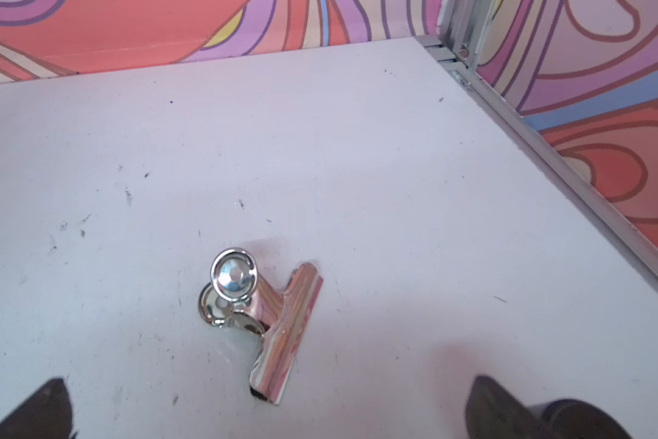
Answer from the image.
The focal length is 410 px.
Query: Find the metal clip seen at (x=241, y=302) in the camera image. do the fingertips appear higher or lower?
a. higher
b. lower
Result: b. lower
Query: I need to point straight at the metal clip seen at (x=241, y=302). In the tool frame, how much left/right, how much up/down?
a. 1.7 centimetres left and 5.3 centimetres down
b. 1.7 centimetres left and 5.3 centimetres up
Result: a. 1.7 centimetres left and 5.3 centimetres down
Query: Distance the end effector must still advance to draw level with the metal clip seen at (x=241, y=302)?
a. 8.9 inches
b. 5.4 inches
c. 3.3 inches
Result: c. 3.3 inches
